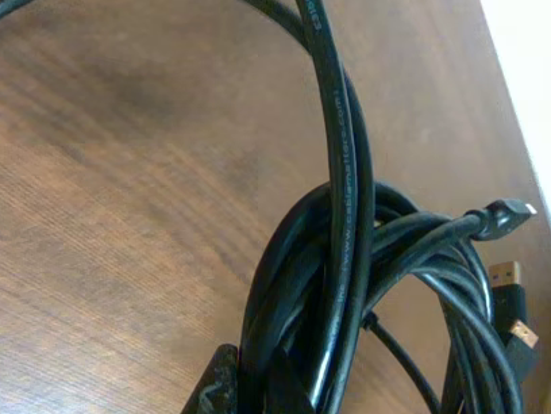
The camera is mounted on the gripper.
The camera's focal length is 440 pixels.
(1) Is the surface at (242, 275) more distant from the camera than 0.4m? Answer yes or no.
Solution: no
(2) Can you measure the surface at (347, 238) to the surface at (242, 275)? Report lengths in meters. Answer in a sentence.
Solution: They're about 0.181m apart.
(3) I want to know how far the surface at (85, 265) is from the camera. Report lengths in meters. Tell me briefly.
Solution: Estimated at 0.202m.
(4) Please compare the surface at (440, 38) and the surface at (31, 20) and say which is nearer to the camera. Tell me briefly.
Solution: Closer: the surface at (31, 20)
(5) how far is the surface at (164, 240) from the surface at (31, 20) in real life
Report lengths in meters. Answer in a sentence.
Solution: That's roughly 0.116m.
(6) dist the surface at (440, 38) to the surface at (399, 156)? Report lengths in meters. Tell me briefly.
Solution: Just about 0.135m.
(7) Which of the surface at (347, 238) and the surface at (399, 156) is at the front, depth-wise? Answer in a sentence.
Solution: The closer one is the surface at (347, 238).
